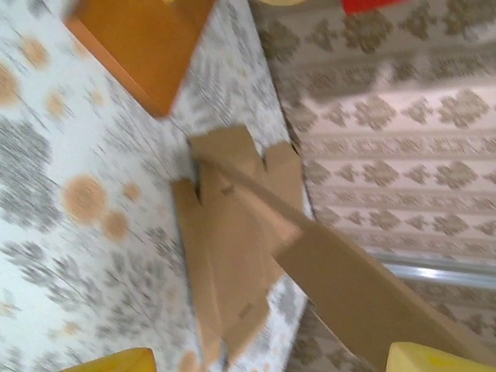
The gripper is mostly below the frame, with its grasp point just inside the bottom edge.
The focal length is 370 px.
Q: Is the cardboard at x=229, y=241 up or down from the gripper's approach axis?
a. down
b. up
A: a.
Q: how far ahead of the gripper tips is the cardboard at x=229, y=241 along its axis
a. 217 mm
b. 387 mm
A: b.
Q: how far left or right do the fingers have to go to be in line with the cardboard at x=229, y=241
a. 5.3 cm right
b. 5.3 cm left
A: b.
